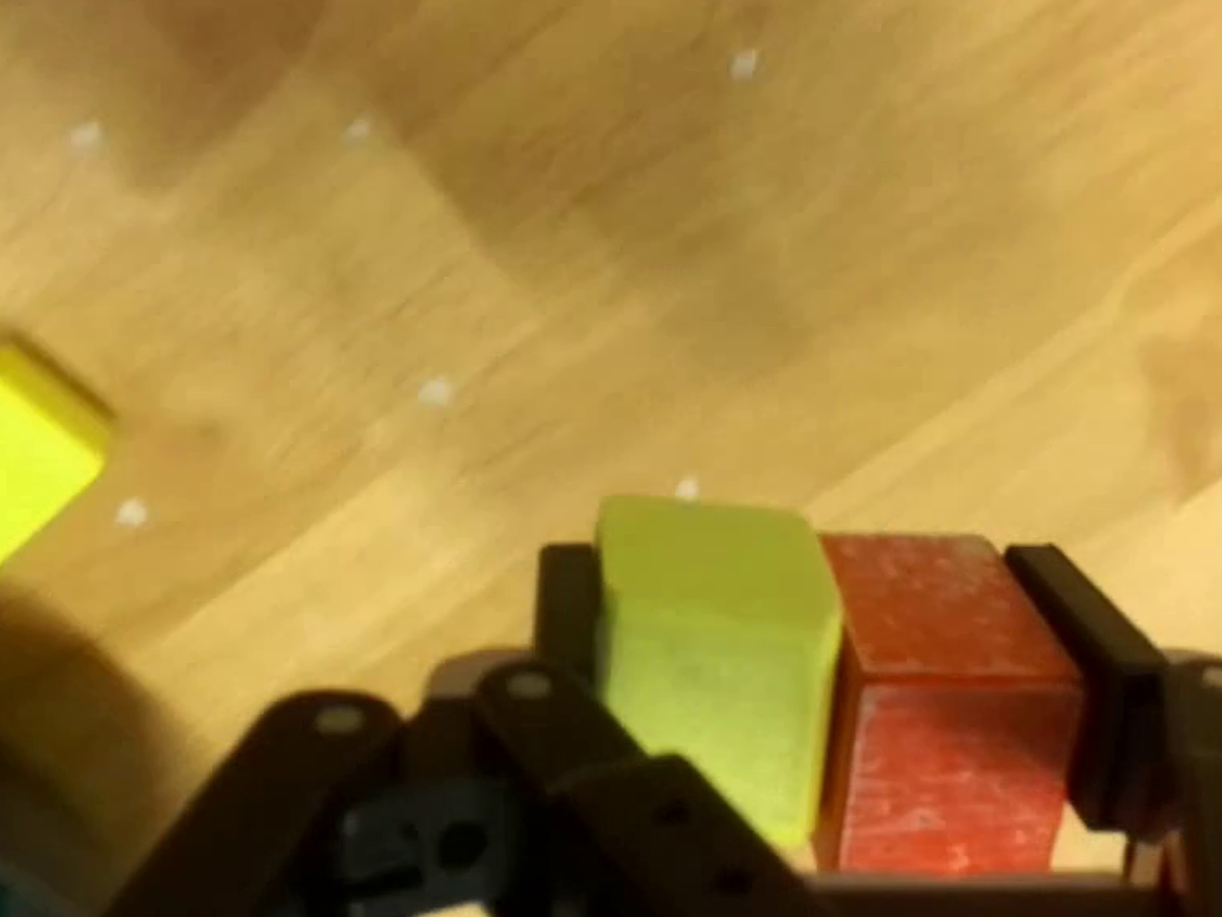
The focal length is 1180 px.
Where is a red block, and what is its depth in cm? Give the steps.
Position in the image: (959, 687)
Edges: (836, 703), (1080, 709)
Size in pixels = √((1080 − 836)² + (709 − 703)²) = 244 px
Actual size ≈ 2.9 cm
Depth = focal length × actual size ÷ size in pixels = 1180 × 2.9 ÷ 244 = 14.0 cm
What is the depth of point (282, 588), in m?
0.285
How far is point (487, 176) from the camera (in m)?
0.250
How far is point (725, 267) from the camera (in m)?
0.274
